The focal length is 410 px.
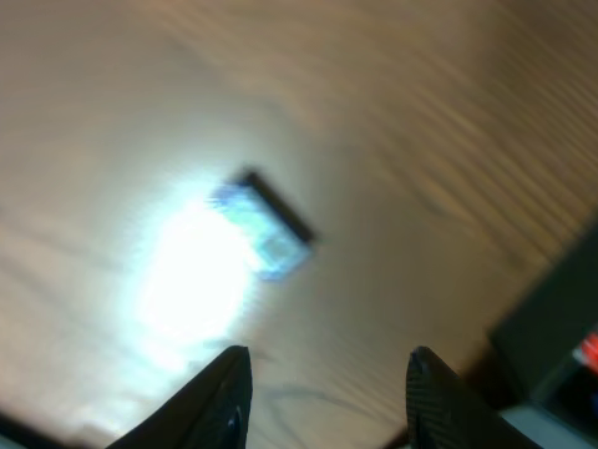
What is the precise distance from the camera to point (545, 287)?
298mm

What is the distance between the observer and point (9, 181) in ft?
1.099

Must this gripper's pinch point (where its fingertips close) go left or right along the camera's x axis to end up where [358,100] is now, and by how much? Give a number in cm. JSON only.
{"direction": "right", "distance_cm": 3.7}

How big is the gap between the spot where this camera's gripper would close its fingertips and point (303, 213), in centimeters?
22.4

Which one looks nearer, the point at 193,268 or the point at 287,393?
the point at 193,268

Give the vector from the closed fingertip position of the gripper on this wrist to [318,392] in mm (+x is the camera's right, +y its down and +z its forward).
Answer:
(12, 116, 265)

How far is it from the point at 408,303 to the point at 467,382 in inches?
3.67

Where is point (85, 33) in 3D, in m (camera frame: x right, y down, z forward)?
(-0.151, -0.136, 0.295)

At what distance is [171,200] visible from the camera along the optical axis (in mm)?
324

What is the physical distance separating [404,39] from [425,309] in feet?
0.677

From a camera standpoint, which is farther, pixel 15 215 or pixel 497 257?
pixel 15 215

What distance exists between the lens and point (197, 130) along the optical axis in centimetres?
30.6

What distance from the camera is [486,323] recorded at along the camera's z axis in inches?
12.73

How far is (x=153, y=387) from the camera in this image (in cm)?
37.7

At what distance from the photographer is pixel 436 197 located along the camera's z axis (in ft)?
0.982

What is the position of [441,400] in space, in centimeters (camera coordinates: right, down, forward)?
(2.4, 2.9, 6.5)

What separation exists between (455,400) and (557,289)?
0.909ft

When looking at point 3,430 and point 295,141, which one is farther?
point 3,430

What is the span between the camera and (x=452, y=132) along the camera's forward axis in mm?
285

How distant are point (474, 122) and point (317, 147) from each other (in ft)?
0.374

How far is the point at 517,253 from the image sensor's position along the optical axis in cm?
30.4

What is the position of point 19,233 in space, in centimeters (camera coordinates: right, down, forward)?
(-23.1, 0.8, 34.7)

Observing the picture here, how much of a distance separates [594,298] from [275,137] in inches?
9.59

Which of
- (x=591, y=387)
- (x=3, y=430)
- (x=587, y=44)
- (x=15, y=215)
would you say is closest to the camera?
(x=587, y=44)

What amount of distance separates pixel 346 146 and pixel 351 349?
0.171 metres

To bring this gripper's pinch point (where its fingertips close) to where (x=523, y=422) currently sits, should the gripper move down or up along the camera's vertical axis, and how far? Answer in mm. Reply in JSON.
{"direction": "down", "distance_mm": 99}

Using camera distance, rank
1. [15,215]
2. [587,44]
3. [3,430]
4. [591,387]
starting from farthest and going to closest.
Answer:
[3,430]
[15,215]
[591,387]
[587,44]
